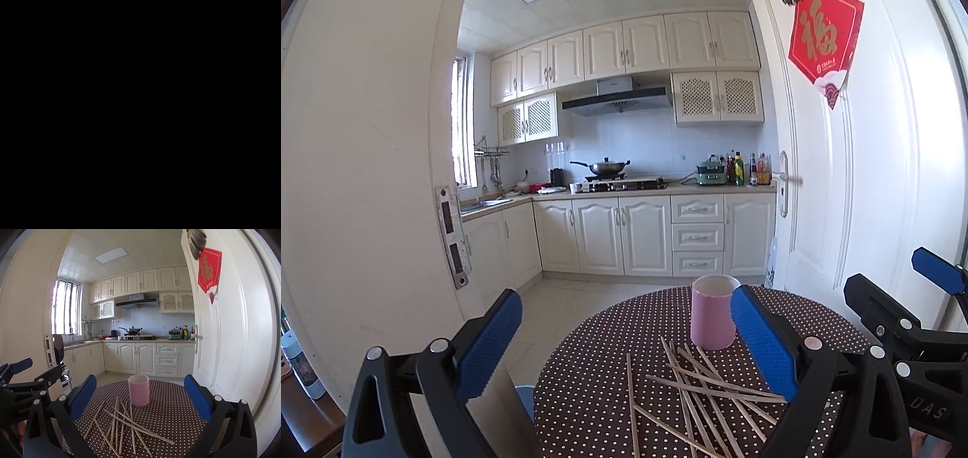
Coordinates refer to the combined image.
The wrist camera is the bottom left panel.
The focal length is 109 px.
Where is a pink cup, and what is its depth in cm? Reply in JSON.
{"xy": [138, 391], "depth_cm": 36.7}
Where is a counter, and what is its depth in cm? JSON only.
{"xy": [162, 340], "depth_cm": 189.1}
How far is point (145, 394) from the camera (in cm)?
37.6
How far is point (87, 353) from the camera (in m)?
1.86
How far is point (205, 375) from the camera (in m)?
0.62
